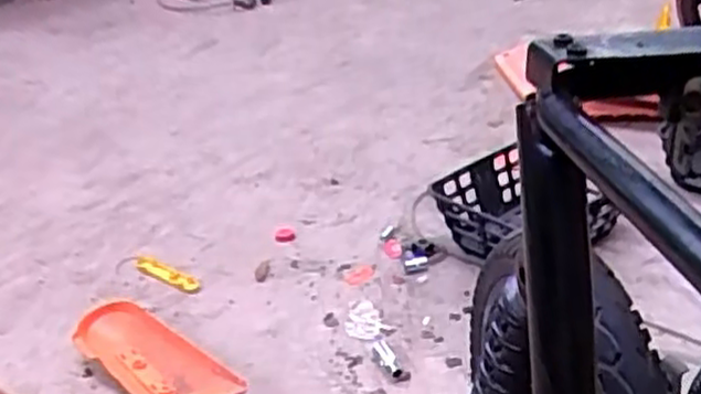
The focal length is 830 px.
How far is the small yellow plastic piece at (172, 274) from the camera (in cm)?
124.7
